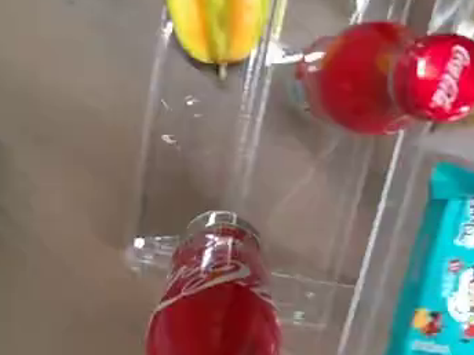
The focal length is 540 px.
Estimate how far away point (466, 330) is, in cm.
28.1
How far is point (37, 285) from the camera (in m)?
0.45
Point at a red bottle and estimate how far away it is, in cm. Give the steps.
Location: (374, 79)
Edges: (389, 22), (389, 131)
Apparent span = 131 - 22 = 109 px
Physical span ≈ 4.5 cm
Depth = focal length * physical span / apparent span = 540 * 4.5 / 109 = 22.3 cm
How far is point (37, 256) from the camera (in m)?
0.44
